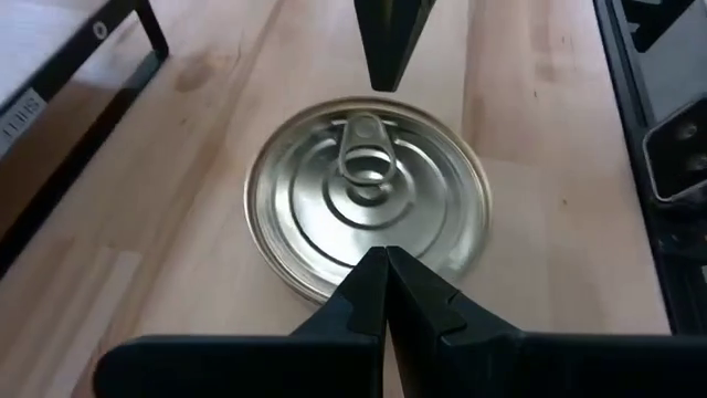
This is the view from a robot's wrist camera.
In the pointing direction, the distance still to close between the jaws and the round silver tin lid at 367,178 is 29mm.
The arm's lateral step to align the jaws with the round silver tin lid at 367,178 is 6mm left.
